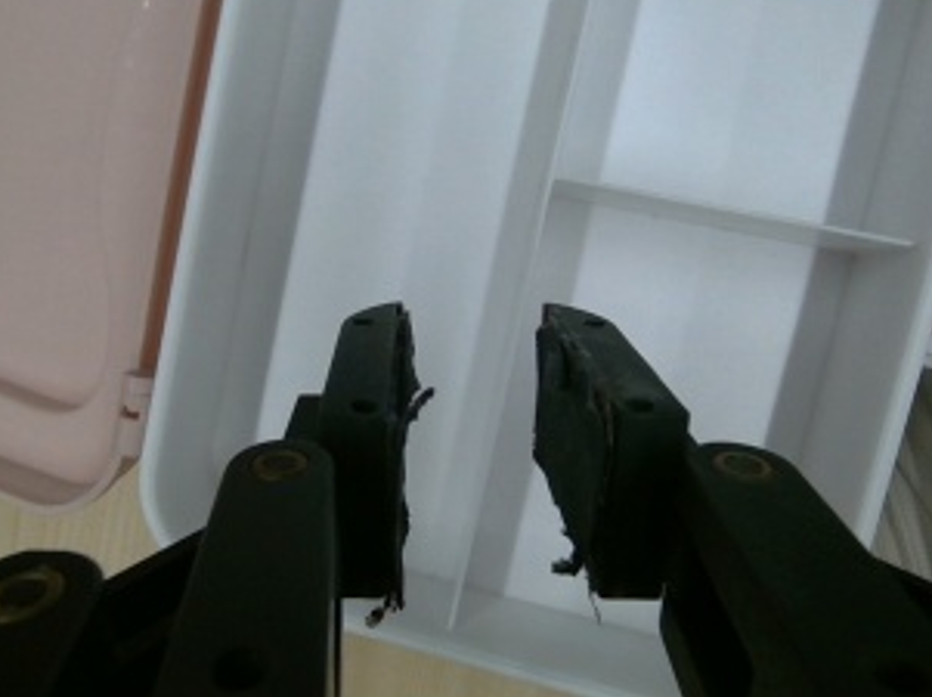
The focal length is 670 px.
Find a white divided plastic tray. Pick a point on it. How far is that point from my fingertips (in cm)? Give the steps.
Where the fingertips would meet: at (479, 366), depth ≈ 11.2 cm
White divided plastic tray: at (651, 140), depth ≈ 16.0 cm
Ahead = object depth − fingertip depth = 16.0 − 11.2 = 4.8 cm
Right of the fingertips ≈ 4.6 cm
Down from the fingertips ≈ -5.1 cm
Distance = √(ahead² + right² + down²) = √(4.8² + 4.6² + (-5.1)²) = 8.4 cm
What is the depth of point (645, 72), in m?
0.159
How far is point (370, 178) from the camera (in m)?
0.171
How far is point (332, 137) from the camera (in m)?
0.172
